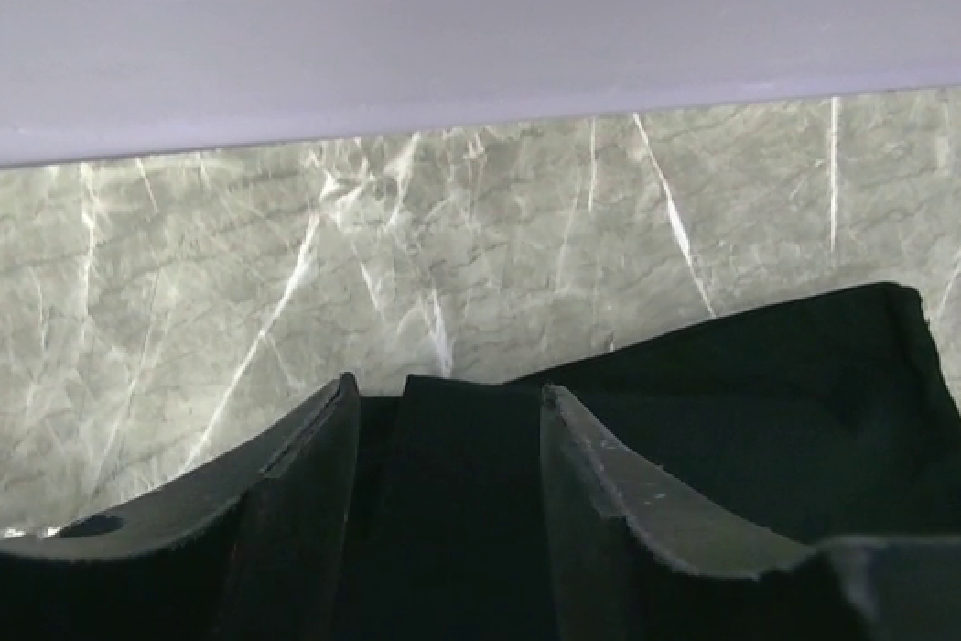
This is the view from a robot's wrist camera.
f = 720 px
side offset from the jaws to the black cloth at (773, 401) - Right: 109 millimeters.
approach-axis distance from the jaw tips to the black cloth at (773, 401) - 56 millimeters.
